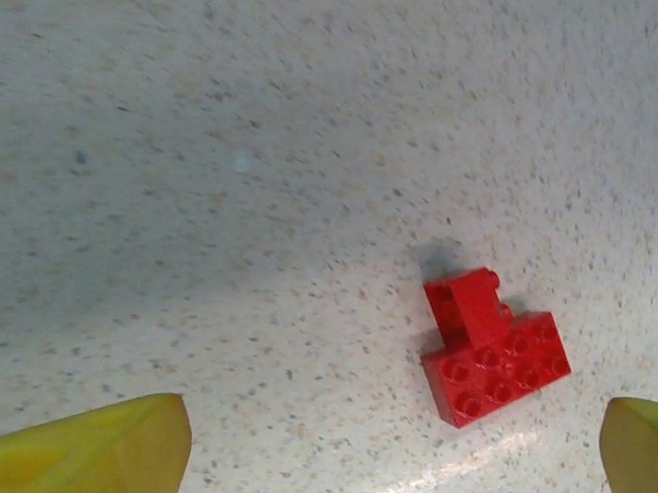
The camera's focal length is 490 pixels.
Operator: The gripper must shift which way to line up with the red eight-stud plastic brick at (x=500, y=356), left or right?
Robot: right
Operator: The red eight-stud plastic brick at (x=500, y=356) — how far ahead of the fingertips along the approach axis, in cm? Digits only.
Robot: 10.5
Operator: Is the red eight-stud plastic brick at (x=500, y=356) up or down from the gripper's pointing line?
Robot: down
